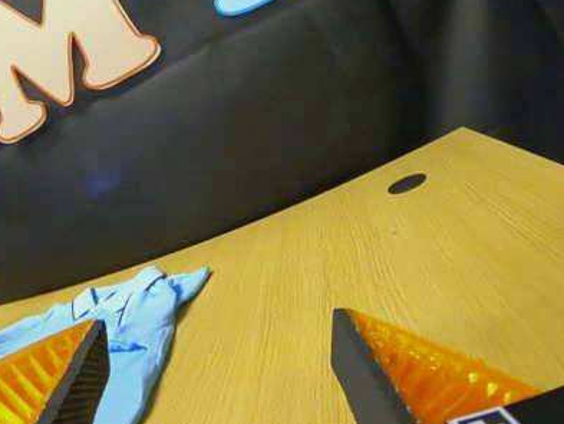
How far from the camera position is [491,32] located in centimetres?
68.9

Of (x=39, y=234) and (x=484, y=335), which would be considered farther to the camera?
(x=39, y=234)

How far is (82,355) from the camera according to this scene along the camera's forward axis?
0.391 feet

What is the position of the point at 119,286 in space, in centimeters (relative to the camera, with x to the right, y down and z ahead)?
(-25.9, 14.7, 71.7)

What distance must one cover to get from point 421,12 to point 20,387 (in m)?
0.782

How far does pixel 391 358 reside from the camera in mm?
123

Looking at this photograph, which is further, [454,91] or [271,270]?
[454,91]

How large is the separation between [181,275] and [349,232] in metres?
0.259

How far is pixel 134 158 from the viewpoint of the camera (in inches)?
29.44

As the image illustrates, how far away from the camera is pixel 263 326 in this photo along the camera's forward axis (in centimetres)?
40.3

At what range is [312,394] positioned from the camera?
281 mm

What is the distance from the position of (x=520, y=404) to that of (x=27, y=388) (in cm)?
11.5

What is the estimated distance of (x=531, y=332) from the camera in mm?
239

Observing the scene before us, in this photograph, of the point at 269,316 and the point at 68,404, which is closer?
the point at 68,404

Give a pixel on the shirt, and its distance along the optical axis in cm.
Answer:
[141,321], 50.6 cm

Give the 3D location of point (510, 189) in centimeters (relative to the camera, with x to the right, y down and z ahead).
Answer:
(23.6, -1.6, 43.4)

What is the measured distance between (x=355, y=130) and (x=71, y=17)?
54.4 centimetres

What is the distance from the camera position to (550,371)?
201 millimetres
